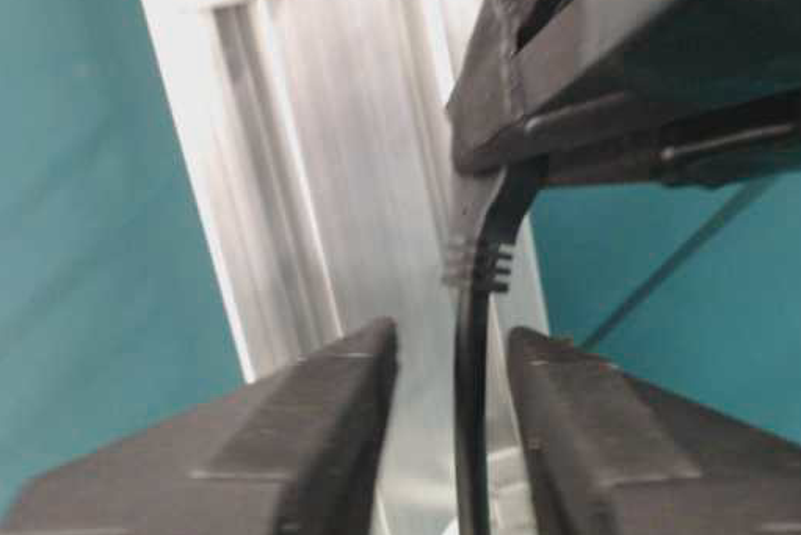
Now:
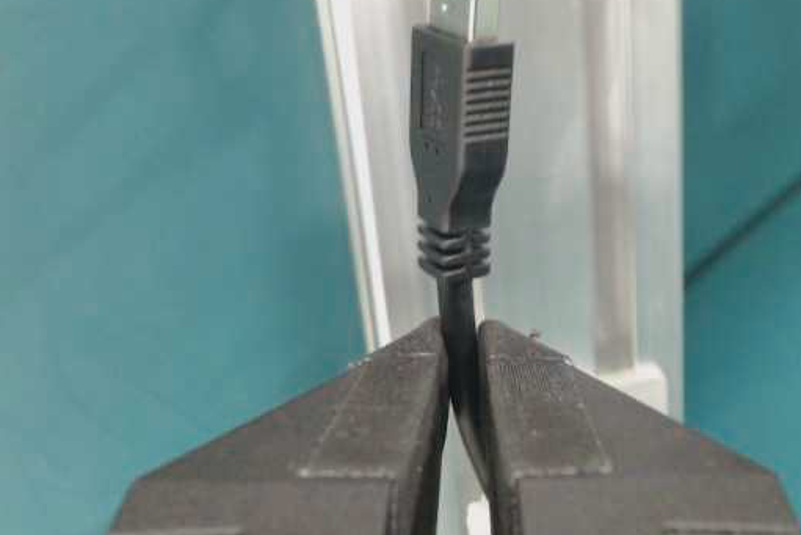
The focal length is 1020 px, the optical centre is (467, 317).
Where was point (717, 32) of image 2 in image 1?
hidden
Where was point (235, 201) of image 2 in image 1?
[103, 318]
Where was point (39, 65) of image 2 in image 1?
out of view
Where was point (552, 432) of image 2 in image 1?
on the gripper
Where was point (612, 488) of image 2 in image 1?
on the gripper
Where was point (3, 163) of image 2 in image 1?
out of view
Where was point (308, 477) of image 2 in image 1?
on the gripper
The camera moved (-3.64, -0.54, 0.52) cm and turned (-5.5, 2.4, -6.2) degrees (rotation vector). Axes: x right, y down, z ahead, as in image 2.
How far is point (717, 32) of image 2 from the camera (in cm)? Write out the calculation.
Match in image 1: hidden, so can't triangulate
Depth ~ 21.5 cm
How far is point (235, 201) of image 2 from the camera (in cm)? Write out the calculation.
Match in image 1: (103, 318)
Lens distortion: small
Corrected for the turn = (103, 318) rotated by (5.5, -2.4, 6.2) degrees = (59, 177)
Disparity in x = 59 - 235 = -176 px
Pixels from centre = 59 - 467 = -408 px
Depth = (focal length * move right - pixels from centre * move ahead) / disparity = (1020 * (-3.64) - (-408) * 0.52) / (-176) = (-3712.8 - (-212.16)) / (-176) = -3500.64 / (-176) = 19.9 cm
